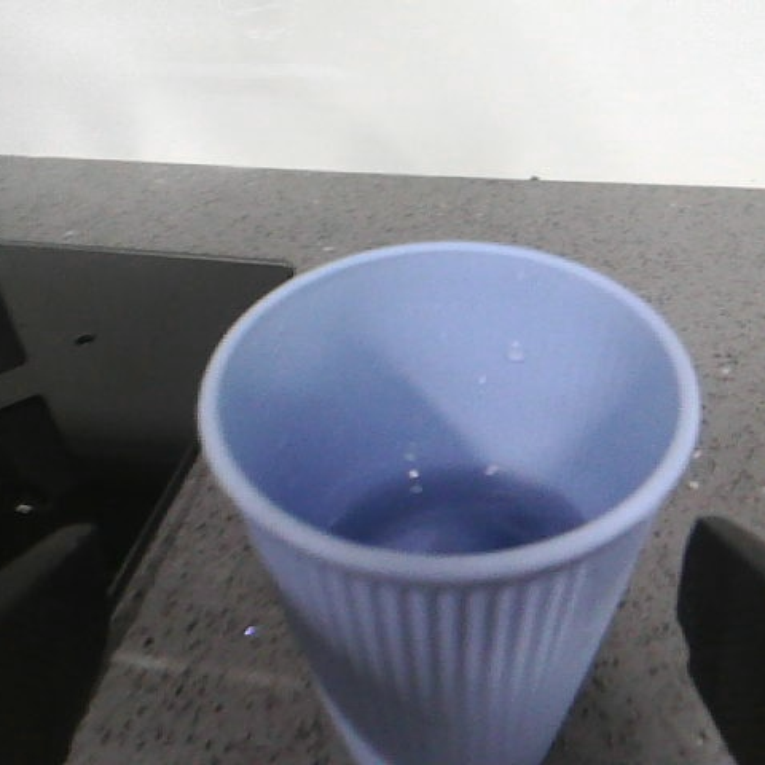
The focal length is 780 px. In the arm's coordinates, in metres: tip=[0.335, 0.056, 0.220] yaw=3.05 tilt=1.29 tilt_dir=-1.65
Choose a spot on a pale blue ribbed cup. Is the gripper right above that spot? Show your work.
Pale blue ribbed cup: at (426, 362)
Going straight down, the gripper lands at: (421, 691)
Offset right in the picture ≈ 0.005 m
Offset up in the picture ≈ 0.053 m
Picture right, in the arm's axes = (cos(yaw), sin(yaw)) = (cos(3.05), sin(3.05)) = (-0.996, 0.091)
Picture up, in the arm's axes = (-sin(yaw), cos(yaw)) = (-0.091, -0.996)
Move = offset right * picture right + offset up * picture up = 0.005 * (-0.996, 0.091) + 0.053 * (-0.091, -0.996) = (-0.010, -0.052) m
Target = tip + move = (0.335, 0.056) + (-0.010, -0.052) = (0.325, 0.004) m
Length of the move = sqrt((-0.010)^2 + (-0.052)^2) = 0.053 m
Lined up (within 0.02 m)? 0.053 >= 0.02, so no
